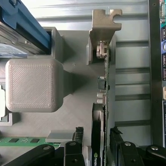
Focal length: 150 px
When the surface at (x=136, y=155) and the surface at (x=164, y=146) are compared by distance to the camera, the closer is the surface at (x=136, y=155).
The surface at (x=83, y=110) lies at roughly 22 cm from the camera.
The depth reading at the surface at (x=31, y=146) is 20 cm.
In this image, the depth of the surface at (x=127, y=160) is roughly 8 cm.
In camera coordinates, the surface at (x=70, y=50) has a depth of 22 cm.
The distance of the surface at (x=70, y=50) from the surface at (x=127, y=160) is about 17 cm.
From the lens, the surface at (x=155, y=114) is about 20 cm away.
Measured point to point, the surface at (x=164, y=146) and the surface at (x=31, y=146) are 18 cm apart.
